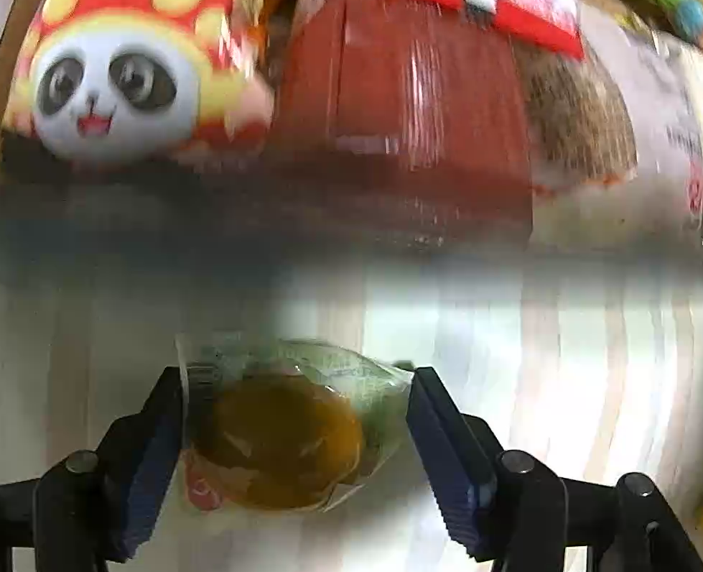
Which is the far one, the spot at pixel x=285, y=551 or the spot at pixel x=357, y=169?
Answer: the spot at pixel x=285, y=551
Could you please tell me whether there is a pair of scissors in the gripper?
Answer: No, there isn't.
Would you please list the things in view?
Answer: A black gripper, a clear packet with brown contents, a package with a panda face, a dark red package, other packaged items and a striped surface.
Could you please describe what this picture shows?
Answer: A two-fingered black gripper is positioned around a small clear packet with something brown inside, on a pale striped surface, with several colourful packages along the top of the view.
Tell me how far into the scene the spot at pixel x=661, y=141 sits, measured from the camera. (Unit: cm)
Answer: 8.4 cm
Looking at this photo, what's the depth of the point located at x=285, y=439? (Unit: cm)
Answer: 9.2 cm
